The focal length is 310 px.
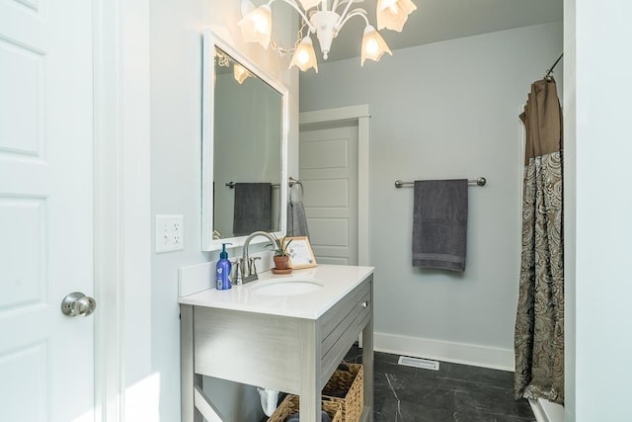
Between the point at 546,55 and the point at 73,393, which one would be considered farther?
the point at 546,55

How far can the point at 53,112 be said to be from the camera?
0.81 m

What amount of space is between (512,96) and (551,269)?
1.32 m

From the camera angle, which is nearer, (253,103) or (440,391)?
(253,103)

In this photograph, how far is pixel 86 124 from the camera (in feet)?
2.89

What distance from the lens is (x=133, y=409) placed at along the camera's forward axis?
0.93 m

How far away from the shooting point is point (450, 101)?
2.48 meters

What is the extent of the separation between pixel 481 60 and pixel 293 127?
159cm

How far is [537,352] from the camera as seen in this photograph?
1.82 metres

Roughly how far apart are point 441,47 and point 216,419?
282cm

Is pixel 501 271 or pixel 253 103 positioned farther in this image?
pixel 501 271

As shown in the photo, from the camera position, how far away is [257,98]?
5.28 feet

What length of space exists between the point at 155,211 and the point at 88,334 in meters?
0.39

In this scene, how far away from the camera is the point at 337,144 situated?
288cm

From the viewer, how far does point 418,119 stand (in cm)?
257

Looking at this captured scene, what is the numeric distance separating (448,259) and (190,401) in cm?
200

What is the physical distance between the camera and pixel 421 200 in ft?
8.23

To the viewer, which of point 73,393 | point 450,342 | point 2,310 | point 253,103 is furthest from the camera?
point 450,342

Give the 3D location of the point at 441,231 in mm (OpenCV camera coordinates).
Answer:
(987, 163, 2453)

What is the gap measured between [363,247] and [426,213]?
23.1 inches

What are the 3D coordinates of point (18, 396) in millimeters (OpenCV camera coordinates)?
(-707, 441, 743)

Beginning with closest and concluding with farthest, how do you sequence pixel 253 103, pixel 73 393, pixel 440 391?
pixel 73 393
pixel 253 103
pixel 440 391

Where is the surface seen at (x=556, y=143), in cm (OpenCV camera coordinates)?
(132, -37, 172)
